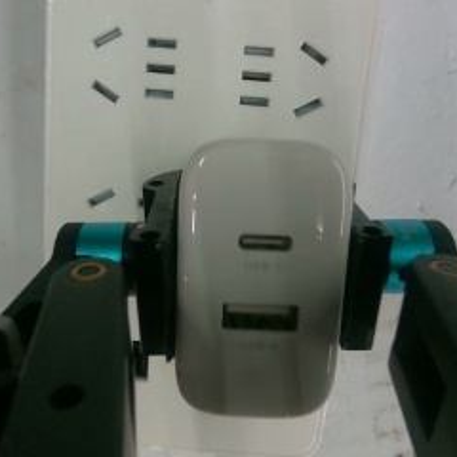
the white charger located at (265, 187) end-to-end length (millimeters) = 59
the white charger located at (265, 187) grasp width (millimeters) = 34
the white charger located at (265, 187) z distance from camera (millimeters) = 84
